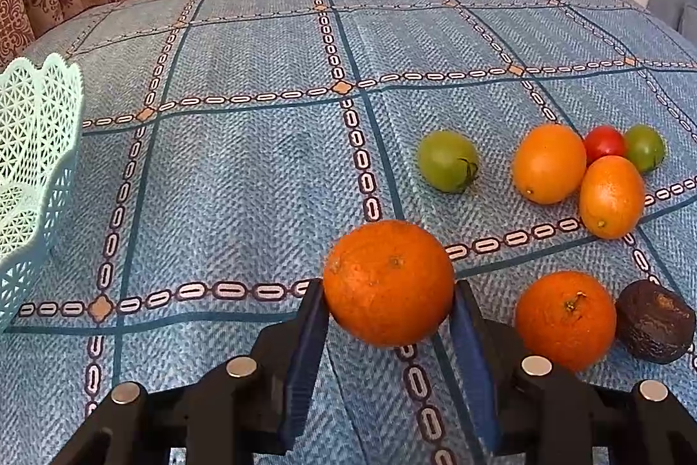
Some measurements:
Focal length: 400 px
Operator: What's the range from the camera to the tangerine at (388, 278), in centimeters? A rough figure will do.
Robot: 10 cm
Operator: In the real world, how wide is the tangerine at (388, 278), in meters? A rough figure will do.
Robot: 0.04 m
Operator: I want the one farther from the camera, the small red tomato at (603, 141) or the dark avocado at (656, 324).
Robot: the small red tomato
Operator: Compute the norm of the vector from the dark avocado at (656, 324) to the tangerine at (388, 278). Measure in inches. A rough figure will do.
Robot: 4 in
